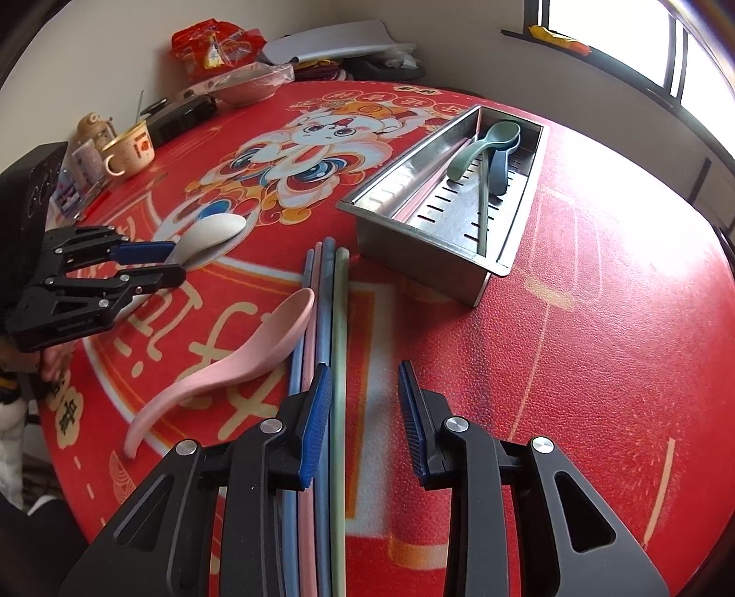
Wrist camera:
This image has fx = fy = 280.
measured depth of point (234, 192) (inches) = 9.8
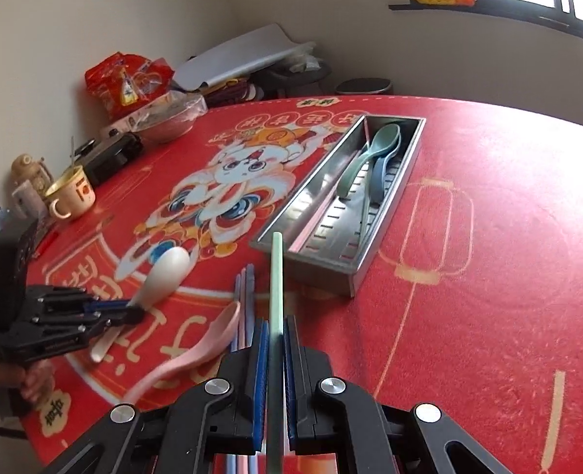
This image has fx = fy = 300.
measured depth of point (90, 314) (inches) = 8.8
